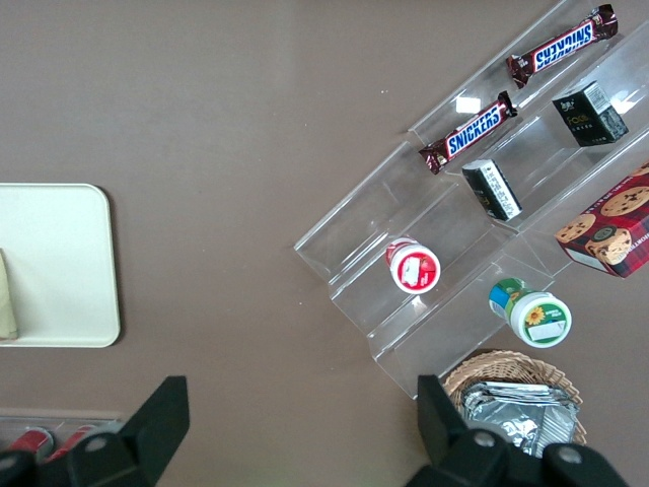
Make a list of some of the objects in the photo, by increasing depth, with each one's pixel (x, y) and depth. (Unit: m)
1. white green-labeled container: [541, 320], 0.372 m
2. white red-labeled container: [415, 269], 0.412 m
3. brown candy bar: [437, 154], 0.512 m
4. clear plastic organizer: [409, 336], 0.529 m
5. wicker basket: [510, 366], 0.604 m

